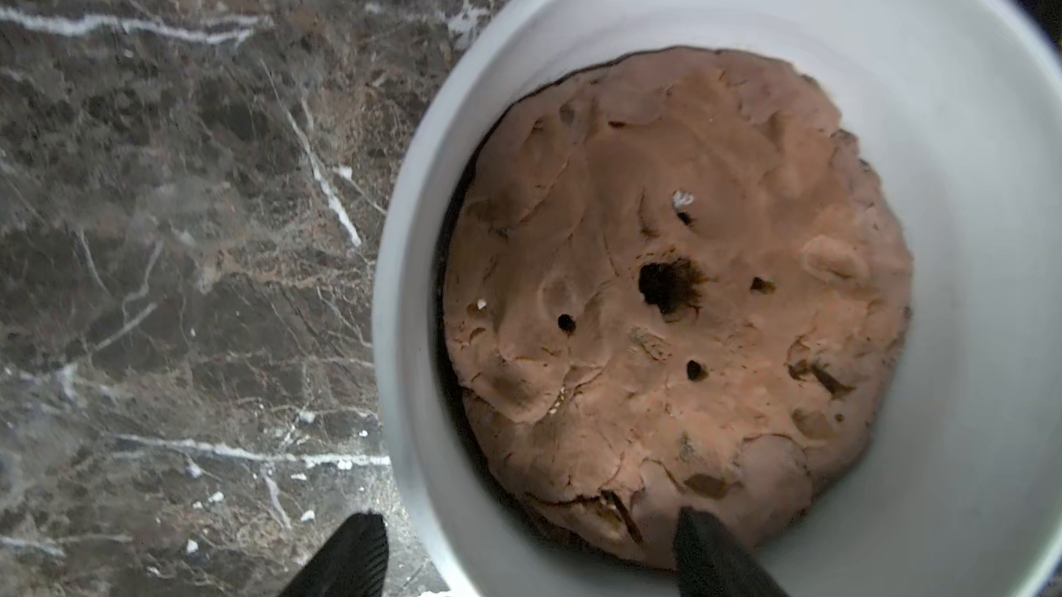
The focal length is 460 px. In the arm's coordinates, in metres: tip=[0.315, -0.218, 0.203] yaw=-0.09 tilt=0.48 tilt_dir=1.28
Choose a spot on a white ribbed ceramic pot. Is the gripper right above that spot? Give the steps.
White ribbed ceramic pot: pixel (921, 554)
Where the gripper would land: (498, 360)
Gap right in the picture: about 0.132 m
Gap up in the picture: about -0.036 m
Picture right, in the arm's axes = (cos(yaw), sin(yaw)) = (cos(-0.09), sin(-0.09)) = (0.996, -0.090)
Picture up, in the arm's axes = (-sin(yaw), cos(yaw)) = (0.090, 0.996)
Move = gap right * picture right + gap up * picture up = 0.132 * (0.996, -0.090) + (-0.036) * (0.090, 0.996) = (0.128, -0.048) m
Goal = tip + move = (0.315, -0.218) + (0.128, -0.048) = (0.443, -0.266) m
Length of the move = sqrt(0.128^2 + (-0.048)^2) = 0.137 m
Lined up (within 0.02 m)? 0.137 >= 0.02, so no
